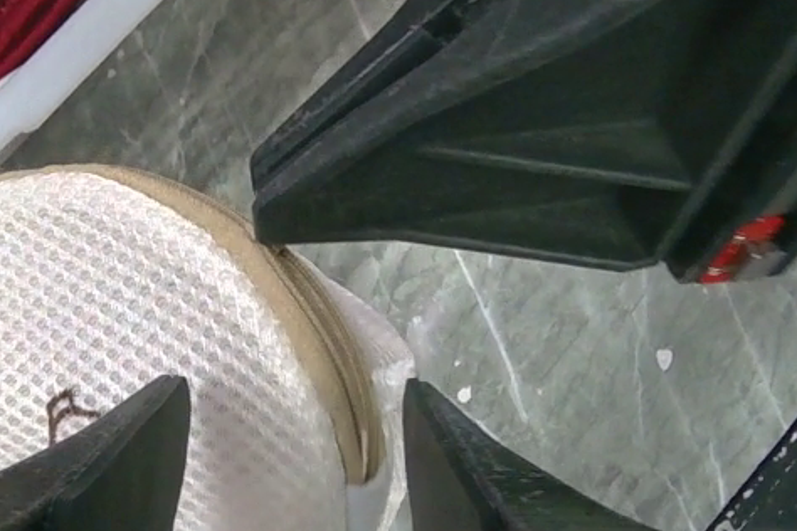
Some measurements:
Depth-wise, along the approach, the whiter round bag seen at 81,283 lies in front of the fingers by 0.03 m.
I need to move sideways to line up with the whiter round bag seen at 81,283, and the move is 0.05 m left.
